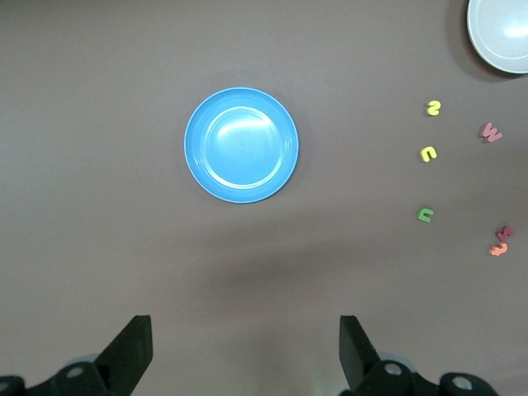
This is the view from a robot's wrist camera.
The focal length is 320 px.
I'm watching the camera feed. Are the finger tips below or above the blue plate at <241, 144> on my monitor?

below

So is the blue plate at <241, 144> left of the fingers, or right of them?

left

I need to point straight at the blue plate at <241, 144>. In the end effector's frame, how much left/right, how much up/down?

left: 0.035 meters; up: 0.127 meters

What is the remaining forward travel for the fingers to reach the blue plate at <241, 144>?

0.415 meters

